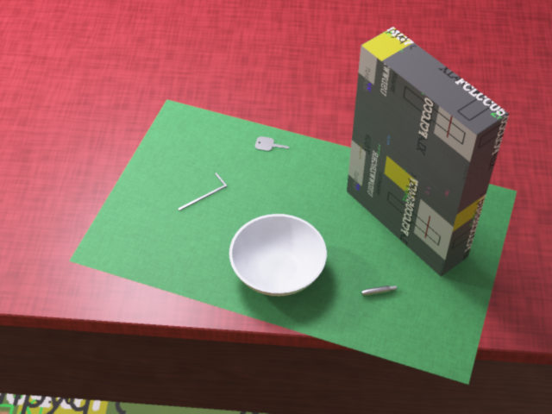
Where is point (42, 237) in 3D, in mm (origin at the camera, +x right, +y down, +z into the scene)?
(-331, 43, 1311)

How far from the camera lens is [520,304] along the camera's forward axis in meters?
1.244

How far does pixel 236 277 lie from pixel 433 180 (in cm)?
30.3

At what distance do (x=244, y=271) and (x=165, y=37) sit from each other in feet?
1.689

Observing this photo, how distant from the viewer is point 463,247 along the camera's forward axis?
4.115 ft

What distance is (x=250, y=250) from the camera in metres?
1.283

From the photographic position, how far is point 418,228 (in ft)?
4.111

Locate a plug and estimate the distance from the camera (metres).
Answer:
[378, 291], 1.245 metres

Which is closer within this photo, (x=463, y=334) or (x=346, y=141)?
(x=463, y=334)

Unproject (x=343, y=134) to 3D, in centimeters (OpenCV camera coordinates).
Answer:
(10.5, -11.4, 143.8)

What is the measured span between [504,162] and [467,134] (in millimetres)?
365

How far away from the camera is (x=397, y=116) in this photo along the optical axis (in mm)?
1157

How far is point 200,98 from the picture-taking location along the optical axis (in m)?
1.485

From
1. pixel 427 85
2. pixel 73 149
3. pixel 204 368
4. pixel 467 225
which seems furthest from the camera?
pixel 204 368

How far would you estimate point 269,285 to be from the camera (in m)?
1.256

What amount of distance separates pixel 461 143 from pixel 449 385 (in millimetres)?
1082

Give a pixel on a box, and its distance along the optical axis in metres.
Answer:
(422, 148), 1.149 metres

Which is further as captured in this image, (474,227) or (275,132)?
(275,132)

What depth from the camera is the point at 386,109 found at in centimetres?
116.7
